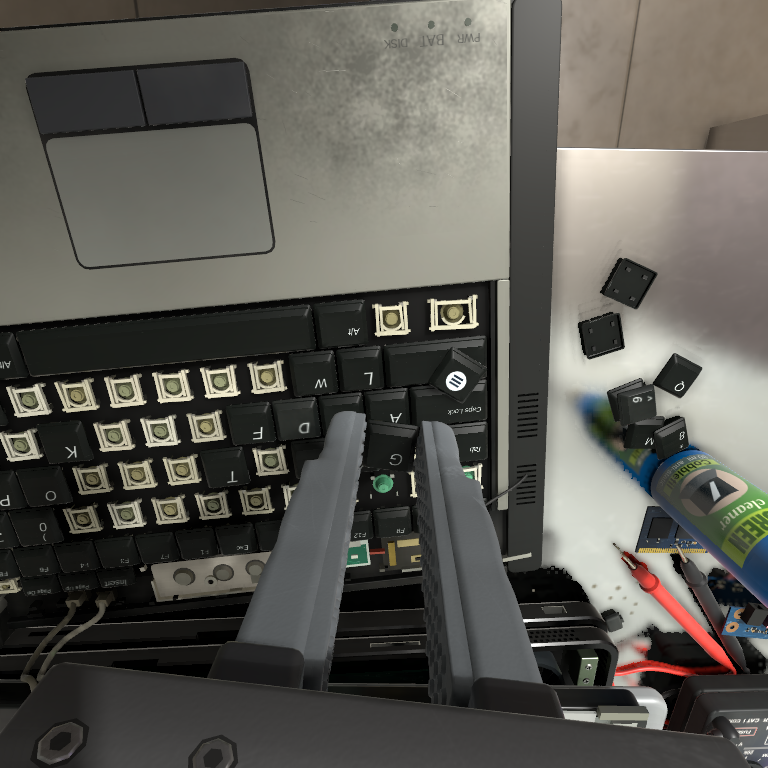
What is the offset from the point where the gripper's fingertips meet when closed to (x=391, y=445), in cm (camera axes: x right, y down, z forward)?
(0.0, 0.2, -0.3)

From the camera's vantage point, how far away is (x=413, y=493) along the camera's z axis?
216mm

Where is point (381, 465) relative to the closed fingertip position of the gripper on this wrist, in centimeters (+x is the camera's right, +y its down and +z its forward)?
(-0.3, 0.9, 0.0)

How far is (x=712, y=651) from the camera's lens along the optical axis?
28.8 centimetres

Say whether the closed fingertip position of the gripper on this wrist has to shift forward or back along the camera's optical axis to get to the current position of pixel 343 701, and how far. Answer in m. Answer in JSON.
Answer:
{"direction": "back", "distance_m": 0.112}

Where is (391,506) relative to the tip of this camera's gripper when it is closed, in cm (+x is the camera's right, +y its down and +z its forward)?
(0.1, 3.8, 5.5)

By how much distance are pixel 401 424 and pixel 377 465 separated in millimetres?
17

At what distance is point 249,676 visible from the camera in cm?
6.4

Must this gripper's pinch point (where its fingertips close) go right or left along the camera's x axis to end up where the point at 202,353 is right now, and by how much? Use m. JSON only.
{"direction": "left", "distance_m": 0.073}

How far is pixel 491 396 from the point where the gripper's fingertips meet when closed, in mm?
58

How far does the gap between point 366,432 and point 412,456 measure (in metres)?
0.02

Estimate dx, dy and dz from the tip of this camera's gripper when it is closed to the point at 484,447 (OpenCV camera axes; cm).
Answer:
(4.1, 0.8, 4.0)

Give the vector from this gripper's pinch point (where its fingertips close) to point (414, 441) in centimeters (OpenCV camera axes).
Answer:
(0.8, 0.1, -0.3)

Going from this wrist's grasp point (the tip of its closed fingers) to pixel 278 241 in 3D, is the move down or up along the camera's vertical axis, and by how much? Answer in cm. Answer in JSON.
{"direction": "up", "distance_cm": 7.1}

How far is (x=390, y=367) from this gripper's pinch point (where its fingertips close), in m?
0.04

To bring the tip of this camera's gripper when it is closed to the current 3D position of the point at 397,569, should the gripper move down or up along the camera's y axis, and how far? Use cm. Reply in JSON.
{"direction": "down", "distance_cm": 7.1}

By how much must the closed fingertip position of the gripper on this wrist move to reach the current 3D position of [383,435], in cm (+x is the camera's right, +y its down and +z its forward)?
(-0.3, -0.1, -0.4)

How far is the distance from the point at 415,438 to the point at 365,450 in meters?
0.02

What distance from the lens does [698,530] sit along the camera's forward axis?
0.714ft

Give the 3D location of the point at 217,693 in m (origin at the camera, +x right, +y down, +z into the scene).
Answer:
(-0.019, 0.035, 0.054)
